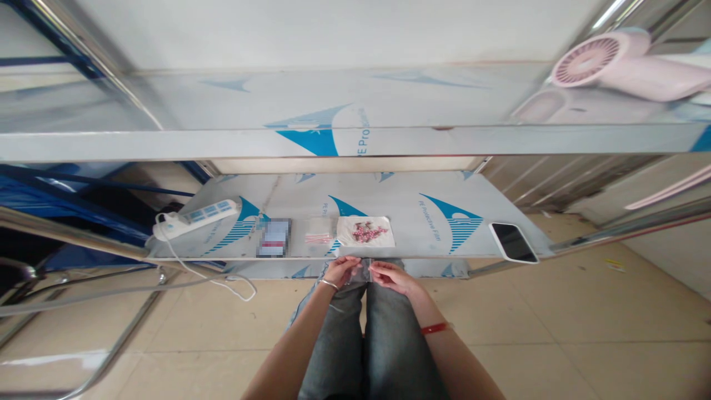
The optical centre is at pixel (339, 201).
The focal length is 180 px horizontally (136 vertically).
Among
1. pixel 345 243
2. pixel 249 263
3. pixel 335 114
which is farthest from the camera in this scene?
pixel 249 263

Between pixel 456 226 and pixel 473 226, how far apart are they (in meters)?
0.051

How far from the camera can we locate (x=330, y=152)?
0.165 m

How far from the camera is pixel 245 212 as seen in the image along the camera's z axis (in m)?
0.629

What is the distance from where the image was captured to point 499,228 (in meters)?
0.545

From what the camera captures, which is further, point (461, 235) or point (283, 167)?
point (283, 167)

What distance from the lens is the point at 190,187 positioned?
2.917 ft

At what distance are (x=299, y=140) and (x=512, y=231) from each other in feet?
2.358

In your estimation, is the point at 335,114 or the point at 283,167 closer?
the point at 335,114

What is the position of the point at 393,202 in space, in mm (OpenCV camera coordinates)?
(200, 7, 655)

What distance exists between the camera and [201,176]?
2.617ft

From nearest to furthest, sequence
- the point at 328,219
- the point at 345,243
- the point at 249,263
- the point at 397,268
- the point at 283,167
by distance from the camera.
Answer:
the point at 397,268, the point at 345,243, the point at 328,219, the point at 283,167, the point at 249,263

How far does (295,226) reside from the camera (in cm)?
58.6

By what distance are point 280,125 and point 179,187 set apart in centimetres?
104.1

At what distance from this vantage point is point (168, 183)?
34.53 inches

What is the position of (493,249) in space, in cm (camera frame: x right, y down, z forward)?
(43.0, 17.9, 49.5)

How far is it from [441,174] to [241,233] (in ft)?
2.772

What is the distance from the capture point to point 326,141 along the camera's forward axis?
0.507 ft

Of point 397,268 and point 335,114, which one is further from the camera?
point 397,268

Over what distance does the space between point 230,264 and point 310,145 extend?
1.017m

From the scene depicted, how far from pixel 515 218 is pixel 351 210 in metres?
0.520

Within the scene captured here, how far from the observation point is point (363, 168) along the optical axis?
79.4 centimetres

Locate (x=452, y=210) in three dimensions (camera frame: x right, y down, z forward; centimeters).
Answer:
(38.9, 4.3, 61.2)
